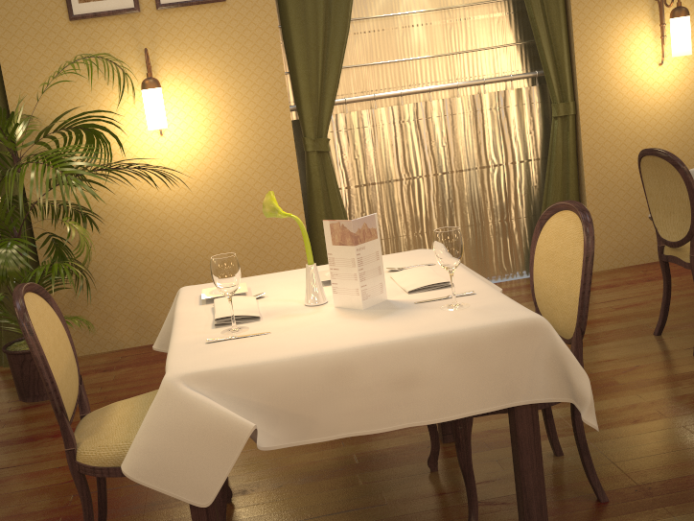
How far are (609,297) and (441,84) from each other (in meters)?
1.69

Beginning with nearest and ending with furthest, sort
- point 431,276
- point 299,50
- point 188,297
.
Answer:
point 431,276 → point 188,297 → point 299,50

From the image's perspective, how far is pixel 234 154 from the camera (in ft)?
17.0

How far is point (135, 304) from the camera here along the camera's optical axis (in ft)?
17.2

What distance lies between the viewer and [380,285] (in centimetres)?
261

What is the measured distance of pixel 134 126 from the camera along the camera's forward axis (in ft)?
16.6

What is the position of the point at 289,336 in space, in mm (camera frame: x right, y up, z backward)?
(-163, -212, -2383)

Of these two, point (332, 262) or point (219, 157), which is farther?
point (219, 157)

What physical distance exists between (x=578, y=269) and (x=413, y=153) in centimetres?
298

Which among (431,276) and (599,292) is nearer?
(431,276)

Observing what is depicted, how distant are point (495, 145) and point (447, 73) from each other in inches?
22.4

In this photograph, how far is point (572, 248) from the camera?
2.72 meters

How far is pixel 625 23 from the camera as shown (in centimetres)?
543

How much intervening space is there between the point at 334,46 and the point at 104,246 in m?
1.87

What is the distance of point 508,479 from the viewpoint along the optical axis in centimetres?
302

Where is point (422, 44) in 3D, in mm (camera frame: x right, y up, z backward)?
(484, 1392, -5485)

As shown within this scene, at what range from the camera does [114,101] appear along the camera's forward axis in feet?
16.5

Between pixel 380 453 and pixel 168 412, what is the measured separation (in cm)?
139

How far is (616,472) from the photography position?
9.75 feet

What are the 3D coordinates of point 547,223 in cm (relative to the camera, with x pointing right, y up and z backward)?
(69, 13, -294)

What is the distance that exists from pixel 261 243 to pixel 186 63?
1.18 meters

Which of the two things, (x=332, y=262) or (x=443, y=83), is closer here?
(x=332, y=262)

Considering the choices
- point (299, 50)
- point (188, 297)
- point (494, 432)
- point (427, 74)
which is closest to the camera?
point (188, 297)
